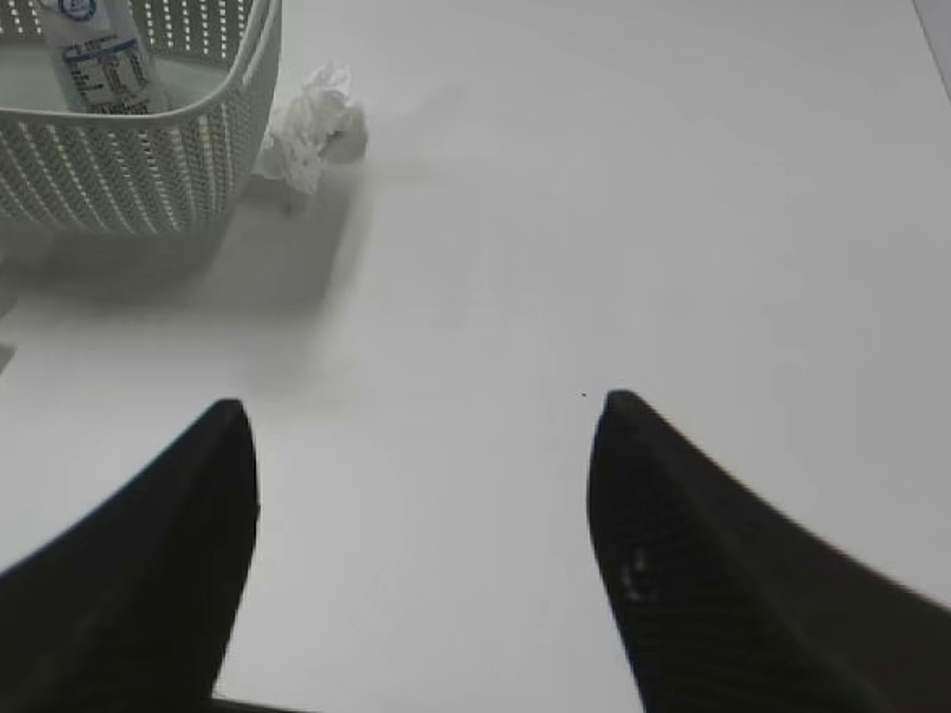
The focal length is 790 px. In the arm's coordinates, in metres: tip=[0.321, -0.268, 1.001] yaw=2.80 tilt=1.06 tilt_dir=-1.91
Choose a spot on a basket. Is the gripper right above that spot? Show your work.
Basket: at (110, 162)
Spot straight below the gripper: (431, 705)
Offset right in the image ≈ -0.120 m
Offset up in the image ≈ 0.176 m
Image right, in the arm's axes = (cos(yaw), sin(yaw)) = (cos(2.80), sin(2.80)) = (-0.942, 0.335)
Image up, in the arm's axes = (-sin(yaw), cos(yaw)) = (-0.335, -0.942)
Move = offset right × image right + offset up × image up = -0.120 × (-0.942, 0.335) + 0.176 × (-0.335, -0.942) = (0.054, -0.206) m
Goal = tip + move = (0.321, -0.268) + (0.054, -0.206) = (0.375, -0.474) m
Distance to move = √(0.054² + (-0.206)²) = 0.213 m
Lined up (within 0.02 m)? 0.213 ≥ 0.02, so no
